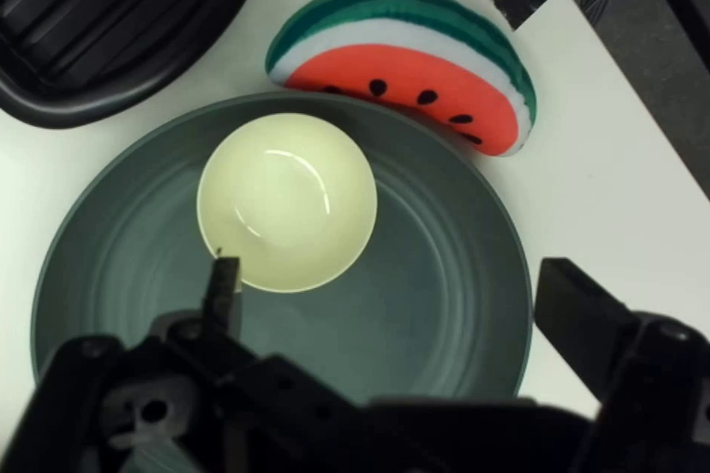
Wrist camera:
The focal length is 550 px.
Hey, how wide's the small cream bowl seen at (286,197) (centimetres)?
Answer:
Roughly 8.5 cm.
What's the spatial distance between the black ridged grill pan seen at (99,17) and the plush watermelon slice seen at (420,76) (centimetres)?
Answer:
About 15.3 cm, straight-line.
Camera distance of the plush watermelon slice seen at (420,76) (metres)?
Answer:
0.239 m from the camera.
